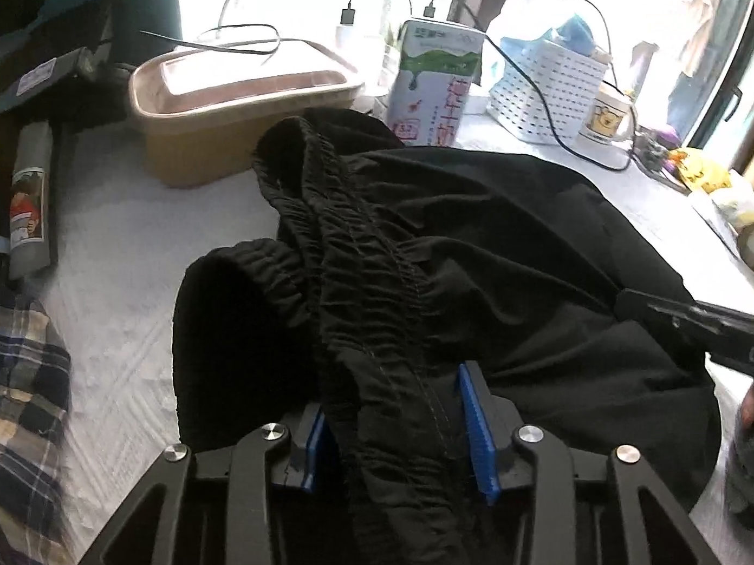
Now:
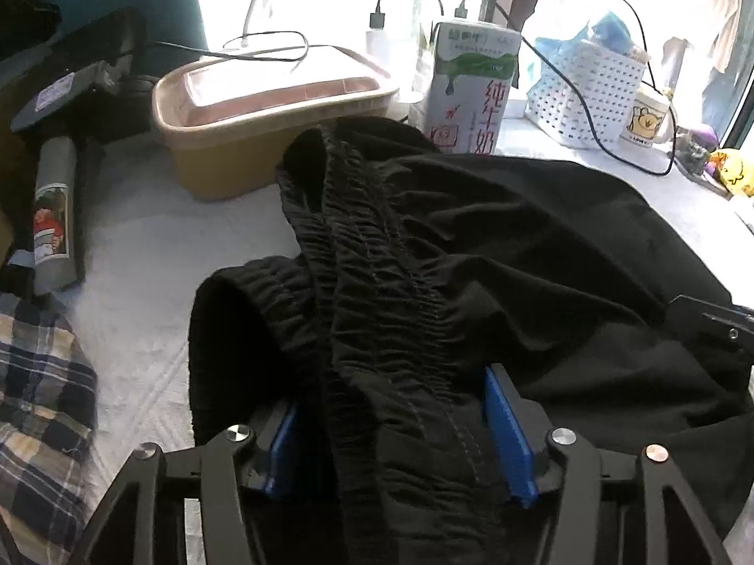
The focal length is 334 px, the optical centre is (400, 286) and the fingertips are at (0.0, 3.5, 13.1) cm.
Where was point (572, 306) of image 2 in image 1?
[538, 286]
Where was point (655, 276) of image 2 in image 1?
[612, 262]
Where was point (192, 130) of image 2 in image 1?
[167, 117]
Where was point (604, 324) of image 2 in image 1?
[567, 305]
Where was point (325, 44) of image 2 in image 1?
[296, 38]
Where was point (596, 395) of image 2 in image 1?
[563, 366]
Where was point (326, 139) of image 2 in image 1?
[305, 128]
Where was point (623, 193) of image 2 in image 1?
[580, 186]
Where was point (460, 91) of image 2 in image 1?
[422, 87]
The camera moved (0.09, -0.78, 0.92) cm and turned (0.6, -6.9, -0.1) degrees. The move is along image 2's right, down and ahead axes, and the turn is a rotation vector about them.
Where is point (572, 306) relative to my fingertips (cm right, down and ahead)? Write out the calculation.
Match in image 1: (538, 286)
Lens distortion: too large to triangulate
Depth: about 13.5 cm
Right of the camera: about 7.7 cm
Down from the camera: about 0.9 cm
From the fingertips = (right, down, depth) - fingertips = (7.7, 0.9, 13.5) - (0.0, 3.5, 13.1) = (7.7, -2.6, 0.4) cm
If I closed now, would that point be between the fingertips? no
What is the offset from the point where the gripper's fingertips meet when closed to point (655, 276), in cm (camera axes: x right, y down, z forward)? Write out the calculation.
Match in image 1: (612, 262)
Lens distortion: too large to triangulate
Depth: about 15.1 cm
Right of the camera: about 14.7 cm
Down from the camera: about -0.6 cm
From the fingertips = (right, down, depth) - fingertips = (14.7, -0.6, 15.1) - (0.0, 3.5, 13.1) = (14.7, -4.1, 2.0) cm
If I closed now, would that point be between the fingertips? no
